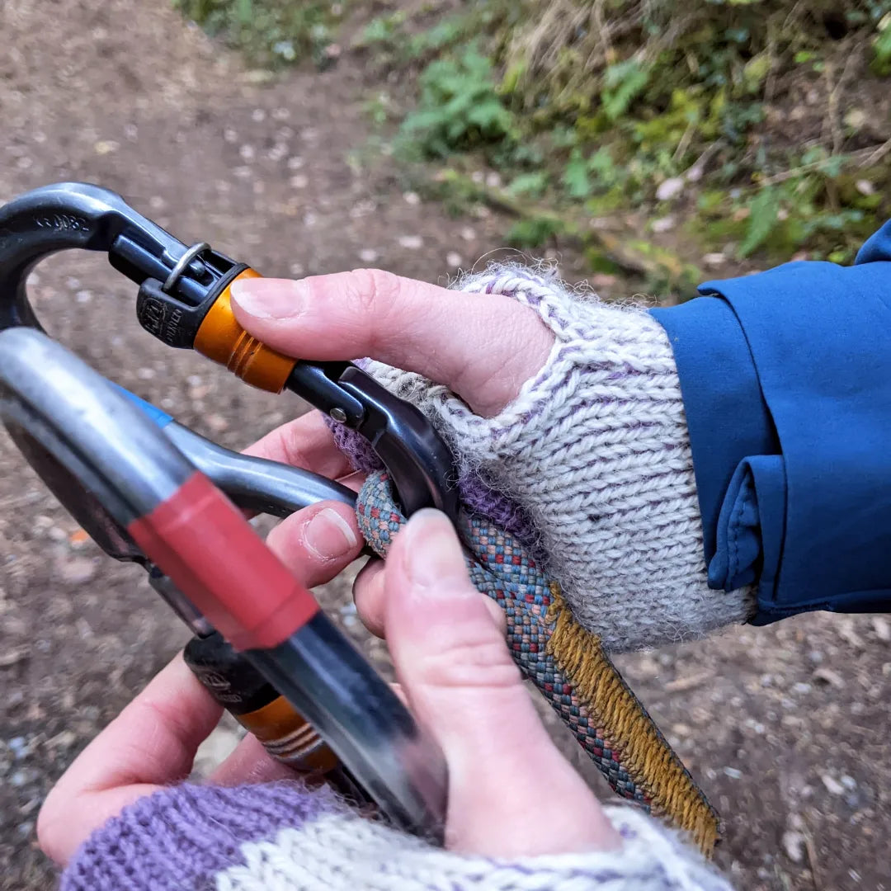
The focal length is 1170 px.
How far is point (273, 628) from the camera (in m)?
0.184
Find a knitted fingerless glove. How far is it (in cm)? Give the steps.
Pixel: (591, 466)
Edge pixels: (483, 274), (687, 637)
Span in the image = sqrt((687 - 483)**2 + (637 - 274)**2) = 416 px
Actual span ~ 9.7 cm
Distance from the camera = focal length * actual span / span in the image = 1170 * 9.7 / 416 = 27.3 cm
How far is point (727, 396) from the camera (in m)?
0.272
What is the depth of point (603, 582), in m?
0.284
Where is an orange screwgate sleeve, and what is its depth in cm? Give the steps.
Pixel: (241, 346)
Edge pixels: (210, 308), (280, 392)
Span in the image = sqrt((280 - 210)**2 + (392 - 308)**2) = 109 px
Actual span ~ 2.3 cm
Distance from the camera = focal length * actual span / span in the image = 1170 * 2.3 / 109 = 24.7 cm
